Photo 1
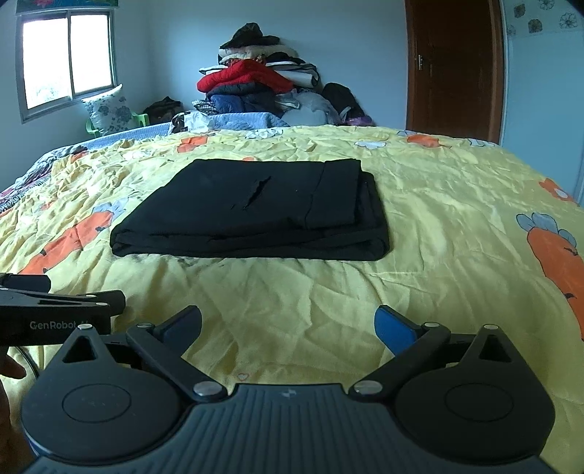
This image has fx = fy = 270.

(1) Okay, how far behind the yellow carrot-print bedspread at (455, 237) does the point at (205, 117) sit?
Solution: 70.0cm farther.
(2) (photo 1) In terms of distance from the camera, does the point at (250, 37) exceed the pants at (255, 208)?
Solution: yes
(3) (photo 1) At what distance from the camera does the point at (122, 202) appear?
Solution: Roughly 34.9cm.
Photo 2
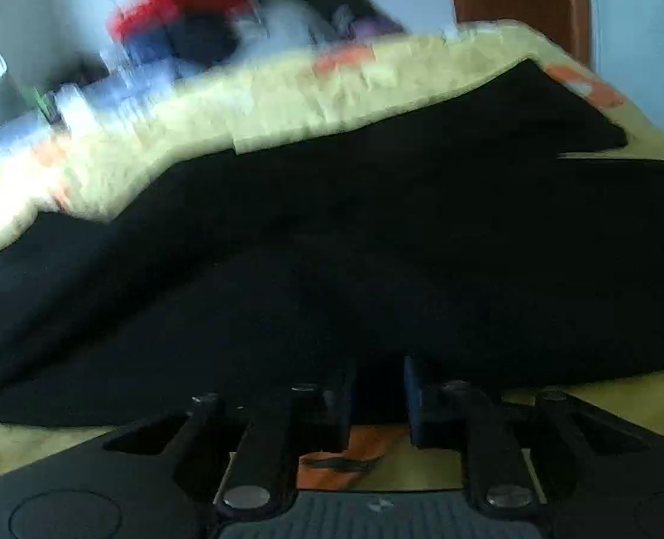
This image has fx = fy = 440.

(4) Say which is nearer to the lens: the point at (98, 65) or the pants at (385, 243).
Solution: The pants at (385, 243) is in front.
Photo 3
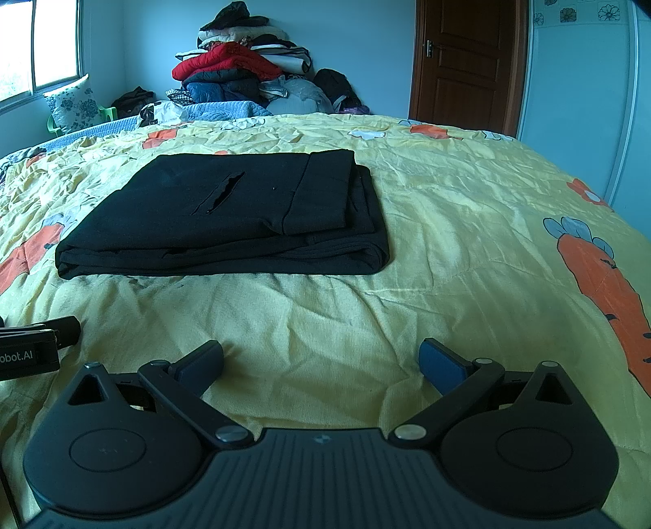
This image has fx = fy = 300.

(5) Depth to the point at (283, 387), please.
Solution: The depth is 13.0cm.
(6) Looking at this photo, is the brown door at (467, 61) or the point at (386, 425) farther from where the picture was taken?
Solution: The brown door at (467, 61) is further away.
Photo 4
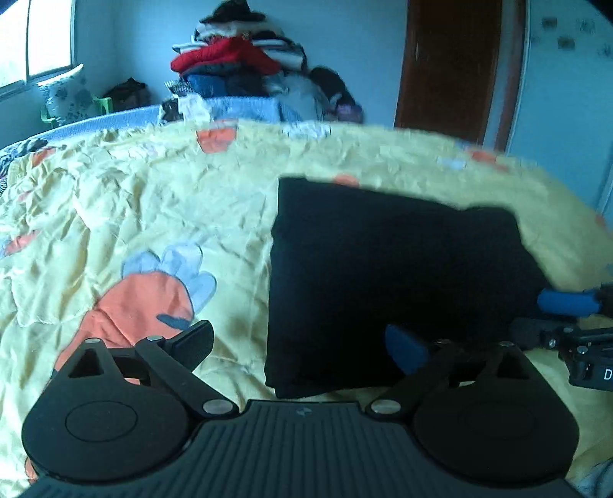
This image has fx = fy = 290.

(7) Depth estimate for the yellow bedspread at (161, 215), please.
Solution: Roughly 27.8cm from the viewpoint.
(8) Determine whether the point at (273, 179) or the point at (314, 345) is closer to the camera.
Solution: the point at (314, 345)
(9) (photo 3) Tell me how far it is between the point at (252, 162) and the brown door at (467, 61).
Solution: It comes to 245.5cm.
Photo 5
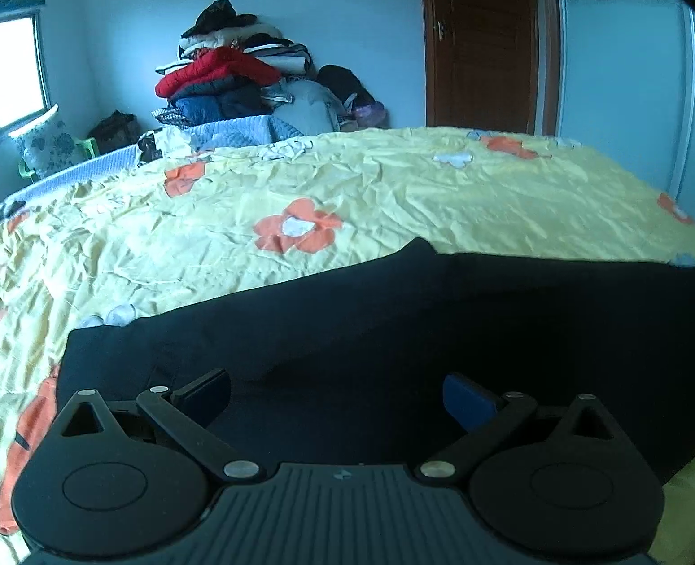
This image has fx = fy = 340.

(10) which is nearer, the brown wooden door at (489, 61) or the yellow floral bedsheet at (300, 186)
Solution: the yellow floral bedsheet
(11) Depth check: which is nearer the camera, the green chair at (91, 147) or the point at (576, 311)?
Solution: The point at (576, 311), I think.
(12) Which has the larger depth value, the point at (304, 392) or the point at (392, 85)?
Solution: The point at (392, 85), by depth.
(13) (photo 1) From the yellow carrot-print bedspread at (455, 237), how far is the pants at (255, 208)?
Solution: My estimate is 19.1cm.
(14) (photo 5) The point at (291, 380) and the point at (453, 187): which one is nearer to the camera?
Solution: the point at (291, 380)
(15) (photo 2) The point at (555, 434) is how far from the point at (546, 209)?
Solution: ~13.8cm
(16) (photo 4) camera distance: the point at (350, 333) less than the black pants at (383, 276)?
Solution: yes
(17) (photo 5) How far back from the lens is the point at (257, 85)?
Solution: Depth: 157.2cm.
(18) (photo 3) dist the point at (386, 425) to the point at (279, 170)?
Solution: ~23.0cm
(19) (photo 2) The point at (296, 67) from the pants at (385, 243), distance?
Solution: Looks like 44.7cm.
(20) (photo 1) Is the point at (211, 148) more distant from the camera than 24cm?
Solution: yes
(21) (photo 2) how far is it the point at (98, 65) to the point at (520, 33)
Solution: It comes to 291.2cm.
